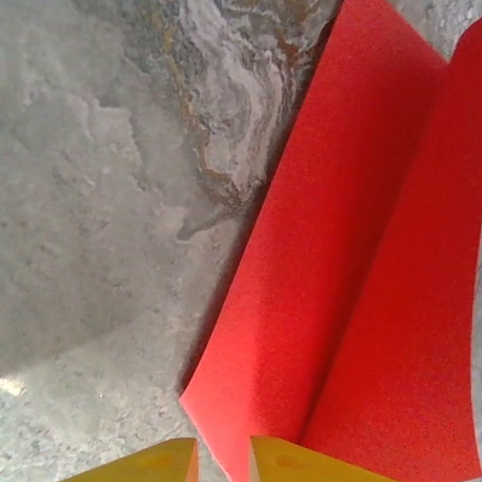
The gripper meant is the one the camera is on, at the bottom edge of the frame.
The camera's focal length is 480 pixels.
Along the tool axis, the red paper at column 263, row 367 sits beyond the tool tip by 4.1 centimetres.
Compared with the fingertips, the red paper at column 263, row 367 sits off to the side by 1.2 centimetres right.
